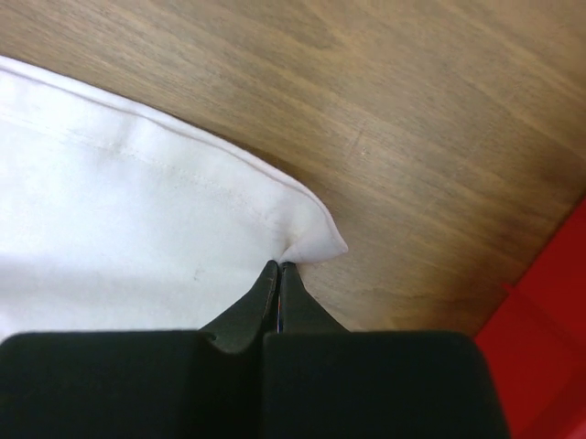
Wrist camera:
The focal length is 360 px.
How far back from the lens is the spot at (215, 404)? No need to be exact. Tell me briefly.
Roughly 5 centimetres from the viewpoint.
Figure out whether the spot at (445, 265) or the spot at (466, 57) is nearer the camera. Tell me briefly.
Looks like the spot at (466, 57).
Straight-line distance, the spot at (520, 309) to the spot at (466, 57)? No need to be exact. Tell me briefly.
Looks like 11 centimetres.
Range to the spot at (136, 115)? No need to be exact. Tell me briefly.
15 centimetres.
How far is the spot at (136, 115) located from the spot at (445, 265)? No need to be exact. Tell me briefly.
About 16 centimetres, straight-line.
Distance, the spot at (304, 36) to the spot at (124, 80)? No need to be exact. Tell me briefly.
Roughly 8 centimetres.
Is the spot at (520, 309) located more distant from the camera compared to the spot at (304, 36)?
Yes
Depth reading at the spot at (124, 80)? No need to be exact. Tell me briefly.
Roughly 15 centimetres.
